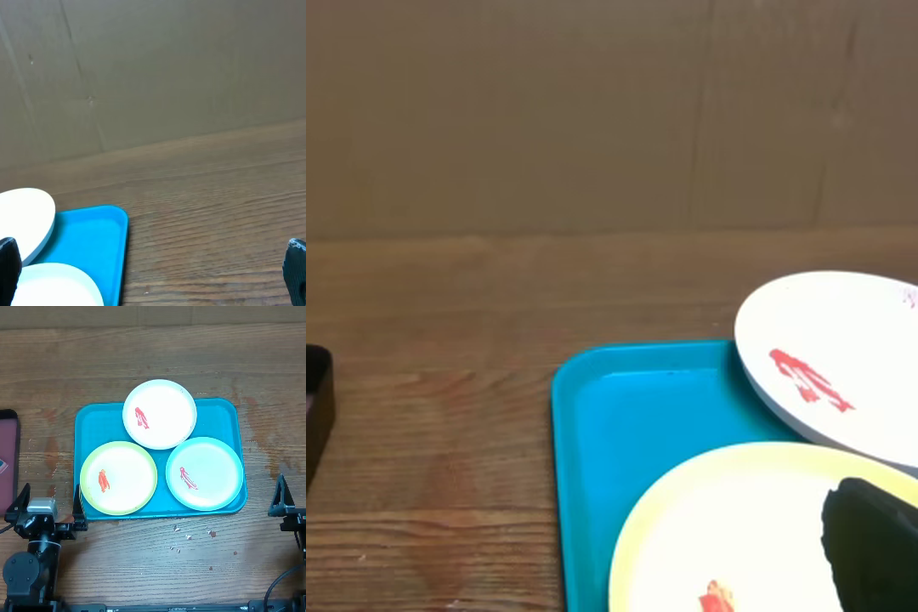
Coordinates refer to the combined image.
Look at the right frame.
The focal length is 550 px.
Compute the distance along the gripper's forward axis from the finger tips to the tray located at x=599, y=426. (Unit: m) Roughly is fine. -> Close to 0.21 m.
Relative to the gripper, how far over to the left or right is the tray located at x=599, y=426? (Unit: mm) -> It comes to 25 mm right.
